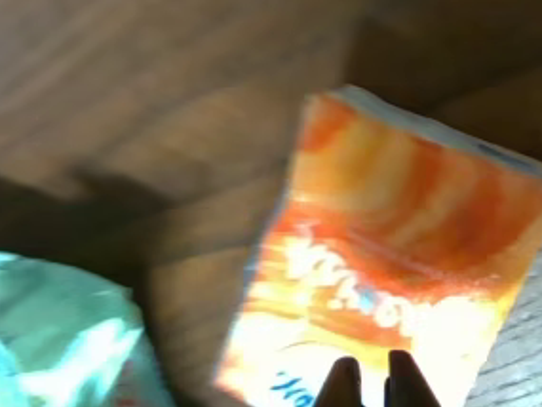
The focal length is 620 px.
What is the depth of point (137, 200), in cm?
17.5
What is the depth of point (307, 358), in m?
0.132
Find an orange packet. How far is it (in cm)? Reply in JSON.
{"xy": [394, 272], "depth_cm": 12.1}
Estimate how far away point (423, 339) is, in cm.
12.3
